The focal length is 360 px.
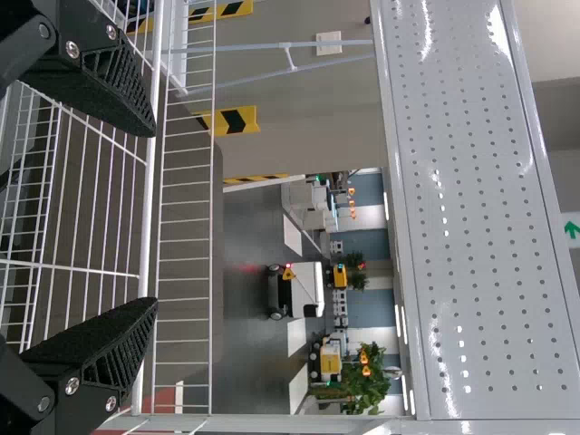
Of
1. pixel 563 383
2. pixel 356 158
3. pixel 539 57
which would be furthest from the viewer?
pixel 356 158

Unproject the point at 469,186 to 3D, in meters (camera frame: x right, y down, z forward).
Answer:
(0.220, -0.037, 0.446)

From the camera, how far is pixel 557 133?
6.291 ft

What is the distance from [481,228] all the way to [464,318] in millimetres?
110

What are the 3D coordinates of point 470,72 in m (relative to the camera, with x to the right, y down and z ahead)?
(0.239, -0.194, 0.480)

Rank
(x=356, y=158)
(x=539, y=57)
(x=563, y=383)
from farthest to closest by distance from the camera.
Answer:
1. (x=356, y=158)
2. (x=539, y=57)
3. (x=563, y=383)

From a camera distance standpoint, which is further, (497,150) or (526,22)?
(526,22)

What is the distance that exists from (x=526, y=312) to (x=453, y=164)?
19.4 centimetres

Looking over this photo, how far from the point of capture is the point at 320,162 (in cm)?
218.6

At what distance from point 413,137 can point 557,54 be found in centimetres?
149.9

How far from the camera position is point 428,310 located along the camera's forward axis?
41.8cm

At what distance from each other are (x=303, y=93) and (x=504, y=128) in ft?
4.284

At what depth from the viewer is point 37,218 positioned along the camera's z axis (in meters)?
0.531

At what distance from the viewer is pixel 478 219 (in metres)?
0.435

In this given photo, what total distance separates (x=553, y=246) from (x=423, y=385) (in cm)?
22.3

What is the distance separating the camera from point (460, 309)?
1.357 ft

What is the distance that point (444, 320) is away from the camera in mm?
413

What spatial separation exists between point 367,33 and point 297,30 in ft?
1.124

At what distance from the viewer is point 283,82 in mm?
1692

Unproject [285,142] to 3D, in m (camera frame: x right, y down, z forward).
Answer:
(-0.043, -0.388, 1.908)

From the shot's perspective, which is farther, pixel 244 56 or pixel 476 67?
pixel 244 56

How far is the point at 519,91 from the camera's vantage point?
46.5cm

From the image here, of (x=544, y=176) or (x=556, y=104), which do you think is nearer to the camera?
(x=544, y=176)
